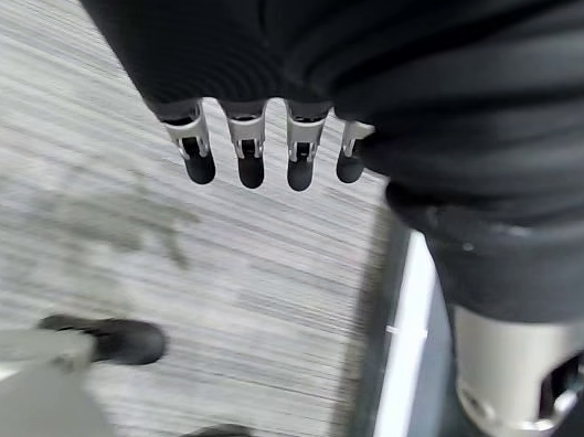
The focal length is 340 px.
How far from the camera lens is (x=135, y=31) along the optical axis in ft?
0.225

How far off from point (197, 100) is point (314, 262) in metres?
0.476

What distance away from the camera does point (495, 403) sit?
0.086m

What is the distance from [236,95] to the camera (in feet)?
0.293

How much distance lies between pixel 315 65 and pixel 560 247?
5.2 centimetres

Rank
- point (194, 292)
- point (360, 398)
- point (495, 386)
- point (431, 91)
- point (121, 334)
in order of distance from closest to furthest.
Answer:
point (431, 91), point (495, 386), point (121, 334), point (194, 292), point (360, 398)

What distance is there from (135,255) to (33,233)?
0.138m

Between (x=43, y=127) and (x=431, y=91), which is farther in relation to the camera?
(x=43, y=127)

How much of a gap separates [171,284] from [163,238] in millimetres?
71

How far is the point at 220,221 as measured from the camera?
542mm

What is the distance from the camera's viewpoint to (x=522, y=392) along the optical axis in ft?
0.264

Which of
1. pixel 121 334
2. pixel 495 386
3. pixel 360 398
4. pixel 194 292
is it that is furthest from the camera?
pixel 360 398

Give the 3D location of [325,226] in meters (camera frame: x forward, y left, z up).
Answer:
(0.578, -0.056, -0.015)

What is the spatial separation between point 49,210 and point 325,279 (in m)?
0.428

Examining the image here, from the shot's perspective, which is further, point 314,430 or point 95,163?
point 314,430

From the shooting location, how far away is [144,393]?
521mm

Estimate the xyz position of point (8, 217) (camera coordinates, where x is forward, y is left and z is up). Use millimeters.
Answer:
(482, 396, 1)

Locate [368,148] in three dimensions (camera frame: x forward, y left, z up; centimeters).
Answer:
(7.0, -1.6, 1.4)

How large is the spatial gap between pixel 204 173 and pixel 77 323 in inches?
17.74

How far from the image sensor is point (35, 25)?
0.488 m

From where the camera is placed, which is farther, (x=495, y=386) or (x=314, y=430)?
(x=314, y=430)

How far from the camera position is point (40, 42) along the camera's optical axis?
489mm

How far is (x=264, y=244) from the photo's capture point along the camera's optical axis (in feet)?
1.827
